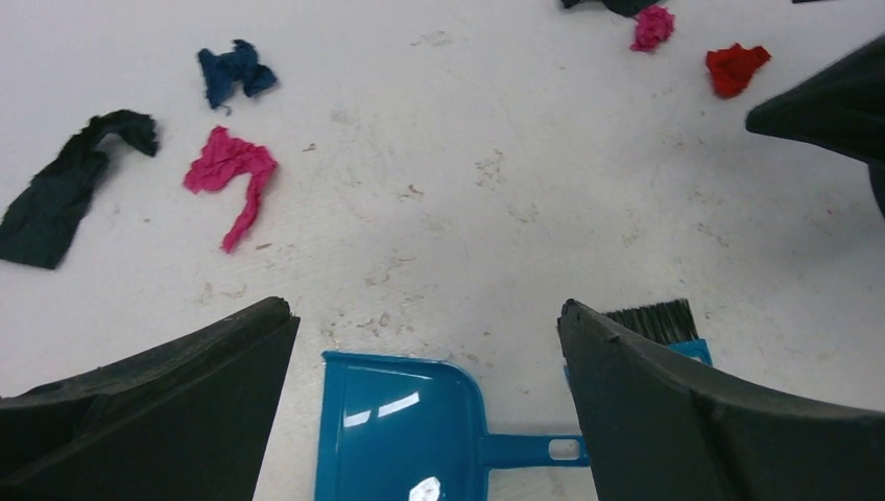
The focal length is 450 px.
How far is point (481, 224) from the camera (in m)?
0.364
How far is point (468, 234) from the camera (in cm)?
36.1
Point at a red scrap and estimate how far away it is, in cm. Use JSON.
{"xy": [736, 62], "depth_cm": 39.9}
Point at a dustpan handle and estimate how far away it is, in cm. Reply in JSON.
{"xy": [508, 451], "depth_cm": 29.6}
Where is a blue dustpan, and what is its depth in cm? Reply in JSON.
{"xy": [410, 449], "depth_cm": 30.9}
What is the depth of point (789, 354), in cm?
33.8
